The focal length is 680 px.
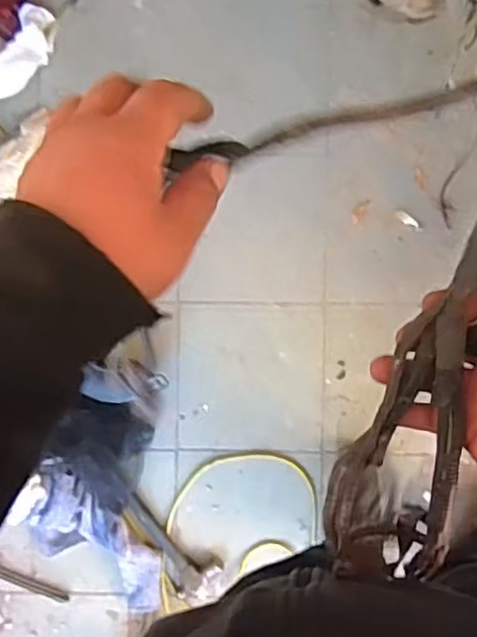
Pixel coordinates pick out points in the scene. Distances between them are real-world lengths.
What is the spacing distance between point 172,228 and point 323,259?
1.056m

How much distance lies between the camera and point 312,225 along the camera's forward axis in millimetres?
1397

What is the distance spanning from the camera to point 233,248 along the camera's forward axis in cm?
142.0

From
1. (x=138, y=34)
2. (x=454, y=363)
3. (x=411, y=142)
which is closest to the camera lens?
(x=454, y=363)

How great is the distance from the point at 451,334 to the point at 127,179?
210 mm

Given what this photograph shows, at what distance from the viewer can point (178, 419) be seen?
141.3 cm

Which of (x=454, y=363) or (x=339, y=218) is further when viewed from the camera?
(x=339, y=218)

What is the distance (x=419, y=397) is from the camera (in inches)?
17.36

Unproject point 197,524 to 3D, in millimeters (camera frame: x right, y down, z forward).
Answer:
(-79, 419, 1385)

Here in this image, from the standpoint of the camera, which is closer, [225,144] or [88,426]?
[225,144]

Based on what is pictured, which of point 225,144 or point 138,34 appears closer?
point 225,144

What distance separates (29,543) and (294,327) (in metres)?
0.687

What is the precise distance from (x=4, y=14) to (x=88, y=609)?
1.197m

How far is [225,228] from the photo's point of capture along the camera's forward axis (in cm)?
142.1

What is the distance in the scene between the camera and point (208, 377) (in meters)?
1.424

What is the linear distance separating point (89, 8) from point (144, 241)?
4.329ft

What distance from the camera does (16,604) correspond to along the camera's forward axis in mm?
1441

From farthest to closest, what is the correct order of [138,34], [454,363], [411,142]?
1. [138,34]
2. [411,142]
3. [454,363]

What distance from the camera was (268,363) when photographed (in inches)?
55.85

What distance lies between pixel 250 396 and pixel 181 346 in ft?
0.564

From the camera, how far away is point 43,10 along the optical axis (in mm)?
1515

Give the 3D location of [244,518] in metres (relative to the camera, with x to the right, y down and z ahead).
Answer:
(0.017, 0.411, 1.384)

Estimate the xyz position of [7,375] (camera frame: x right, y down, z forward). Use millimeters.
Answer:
(-100, 26, 318)
